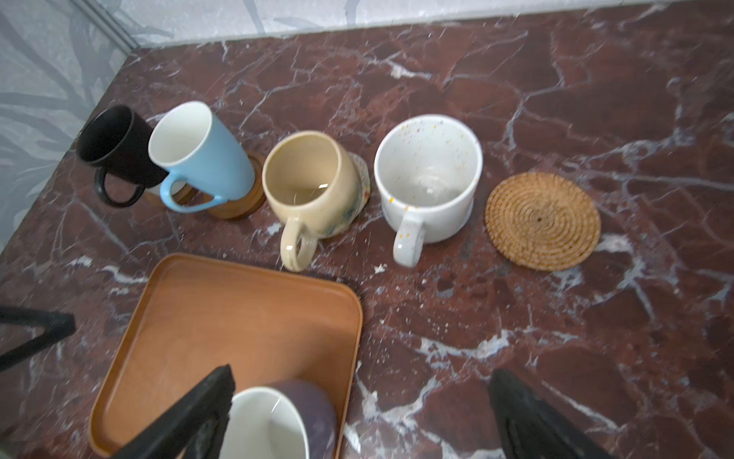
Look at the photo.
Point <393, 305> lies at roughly 11.2in from the camera.
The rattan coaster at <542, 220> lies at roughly 10.9in from the camera.
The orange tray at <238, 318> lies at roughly 12.6in from the camera.
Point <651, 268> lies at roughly 9.6in from the camera.
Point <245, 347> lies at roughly 12.0in from the camera.
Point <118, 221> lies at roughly 17.1in from the camera.
